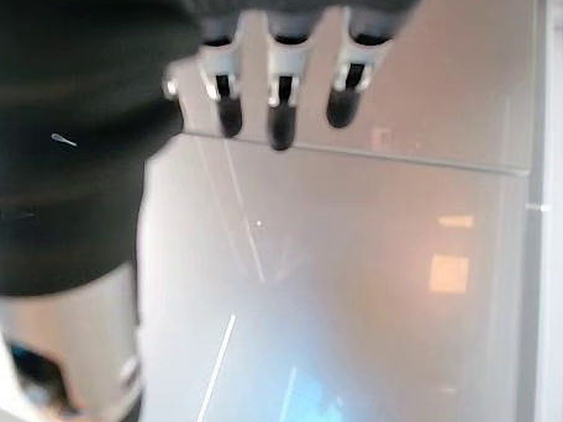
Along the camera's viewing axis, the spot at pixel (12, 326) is 55 mm out.
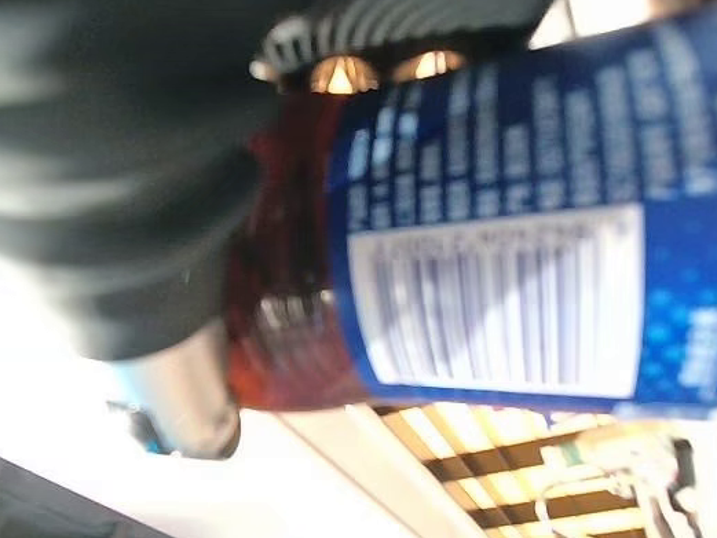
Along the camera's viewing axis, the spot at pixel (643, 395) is 75 mm out.
